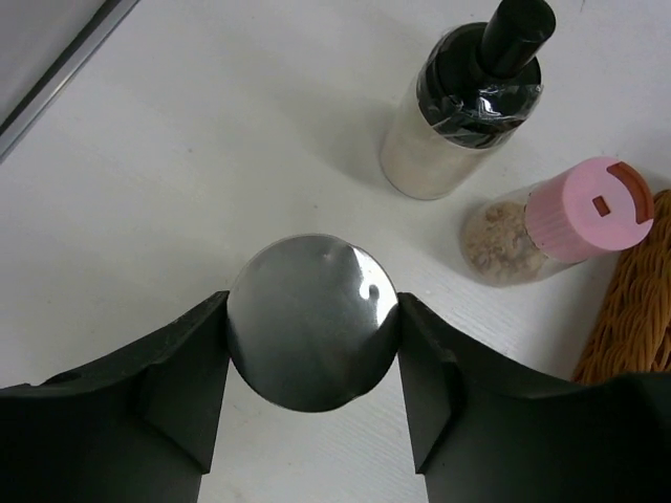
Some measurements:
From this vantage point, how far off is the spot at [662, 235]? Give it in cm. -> ~26.7 centimetres
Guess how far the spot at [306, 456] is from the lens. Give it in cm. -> ~26.3 centimetres
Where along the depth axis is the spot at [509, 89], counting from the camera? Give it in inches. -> ~7.3 inches
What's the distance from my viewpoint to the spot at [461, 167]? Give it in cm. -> ~23.3 centimetres
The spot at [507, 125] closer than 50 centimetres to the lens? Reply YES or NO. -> YES
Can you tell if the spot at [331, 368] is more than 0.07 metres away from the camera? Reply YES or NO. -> YES
